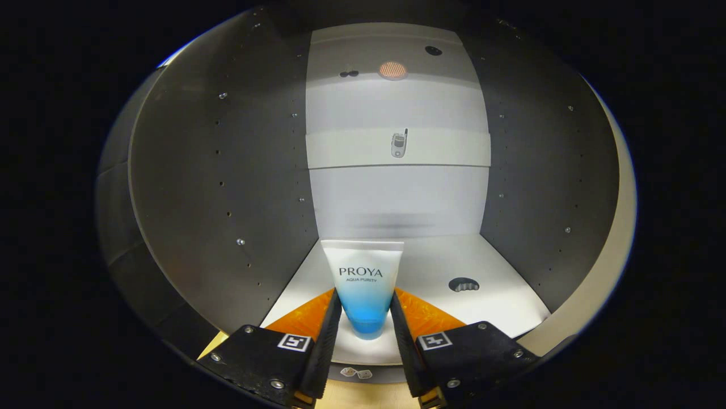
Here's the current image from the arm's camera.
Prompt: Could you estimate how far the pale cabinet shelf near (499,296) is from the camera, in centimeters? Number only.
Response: 16.8

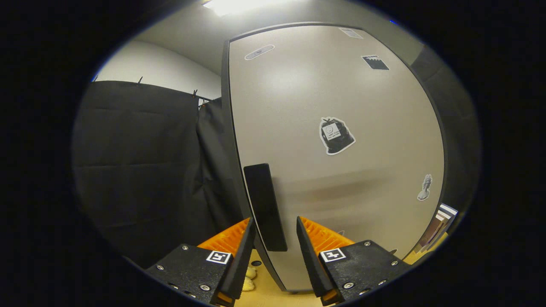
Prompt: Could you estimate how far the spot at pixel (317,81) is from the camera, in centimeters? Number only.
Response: 15.8

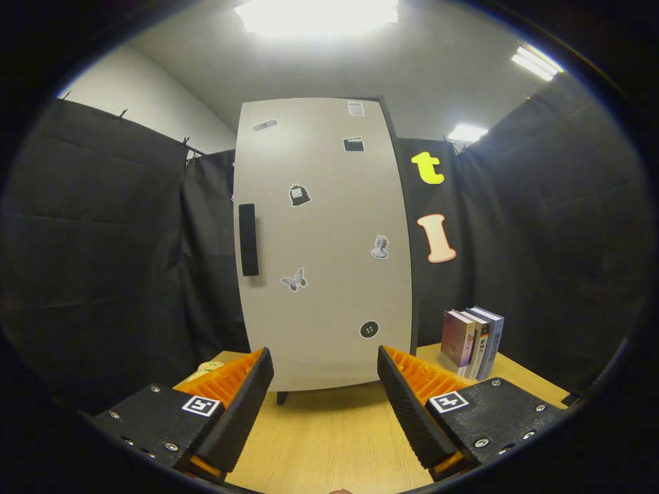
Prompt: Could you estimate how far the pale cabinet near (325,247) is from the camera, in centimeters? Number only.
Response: 41.4

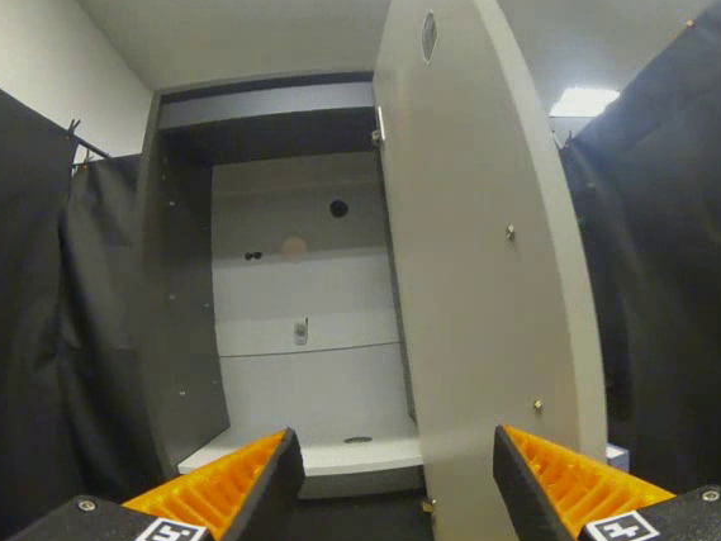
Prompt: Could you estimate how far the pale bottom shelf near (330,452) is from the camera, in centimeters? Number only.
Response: 52.6

